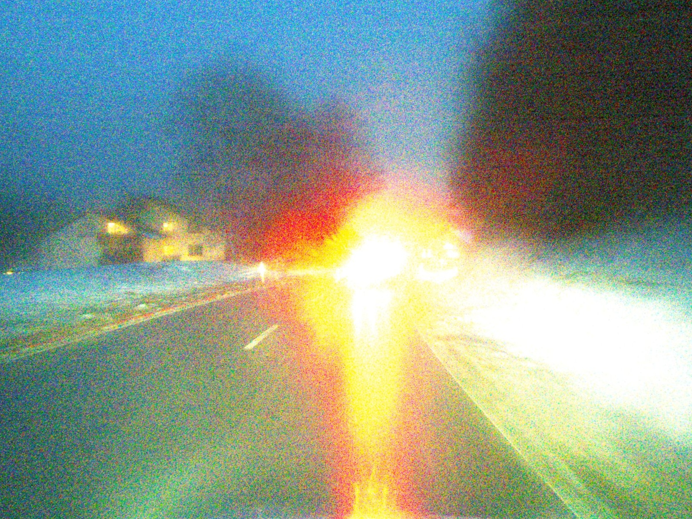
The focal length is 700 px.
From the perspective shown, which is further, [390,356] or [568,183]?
[568,183]

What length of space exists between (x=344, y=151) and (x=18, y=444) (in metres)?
57.0

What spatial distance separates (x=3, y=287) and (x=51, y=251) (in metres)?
66.7

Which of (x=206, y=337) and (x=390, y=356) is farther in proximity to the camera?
(x=206, y=337)

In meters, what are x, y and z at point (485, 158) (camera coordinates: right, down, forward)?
(7.13, -4.91, 35.84)

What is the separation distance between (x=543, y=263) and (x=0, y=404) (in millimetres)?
14196

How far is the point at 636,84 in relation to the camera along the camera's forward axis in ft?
52.8

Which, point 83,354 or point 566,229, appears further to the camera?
point 566,229

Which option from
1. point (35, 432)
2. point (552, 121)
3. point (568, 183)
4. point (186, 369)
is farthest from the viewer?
point (552, 121)

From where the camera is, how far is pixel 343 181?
61272 mm

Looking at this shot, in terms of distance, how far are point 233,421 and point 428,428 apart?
1.81 m

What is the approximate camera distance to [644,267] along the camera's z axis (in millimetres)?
11889

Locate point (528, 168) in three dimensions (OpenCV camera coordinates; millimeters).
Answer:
(7464, -3570, 28669)

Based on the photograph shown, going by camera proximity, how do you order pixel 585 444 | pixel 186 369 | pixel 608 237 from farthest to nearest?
pixel 608 237 > pixel 186 369 > pixel 585 444

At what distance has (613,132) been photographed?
60.2ft

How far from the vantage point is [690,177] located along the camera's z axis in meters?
13.6

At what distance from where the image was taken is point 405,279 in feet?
110

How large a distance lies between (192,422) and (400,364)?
402 centimetres

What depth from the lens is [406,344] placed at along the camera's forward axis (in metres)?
12.5

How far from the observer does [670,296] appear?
992 cm

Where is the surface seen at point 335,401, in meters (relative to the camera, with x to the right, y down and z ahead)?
(-0.11, 1.43, 7.44)

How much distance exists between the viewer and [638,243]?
1388cm

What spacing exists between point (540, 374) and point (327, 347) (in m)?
4.11
